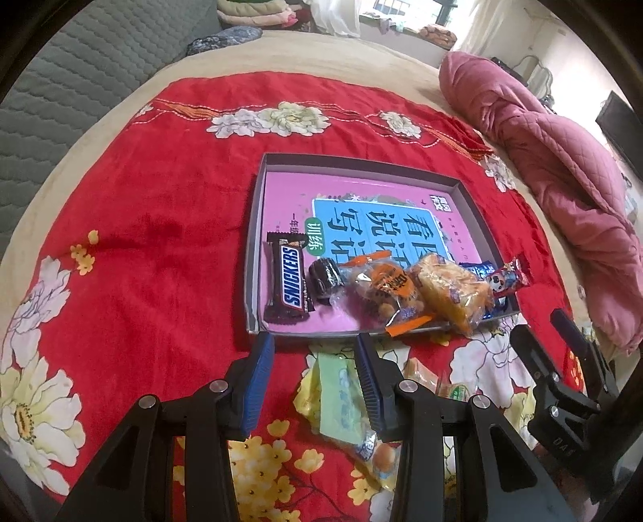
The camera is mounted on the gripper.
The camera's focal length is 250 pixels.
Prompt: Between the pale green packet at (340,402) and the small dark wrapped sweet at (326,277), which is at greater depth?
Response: It would be the small dark wrapped sweet.

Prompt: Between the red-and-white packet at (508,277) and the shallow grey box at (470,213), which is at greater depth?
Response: It would be the shallow grey box.

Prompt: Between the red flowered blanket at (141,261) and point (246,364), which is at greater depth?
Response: It would be the red flowered blanket at (141,261).

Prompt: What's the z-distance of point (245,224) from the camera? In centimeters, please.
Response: That's 24.9 cm.

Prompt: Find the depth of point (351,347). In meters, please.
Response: That's 0.206 m.

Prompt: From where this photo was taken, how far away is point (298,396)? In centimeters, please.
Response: Looks like 16.4 cm.

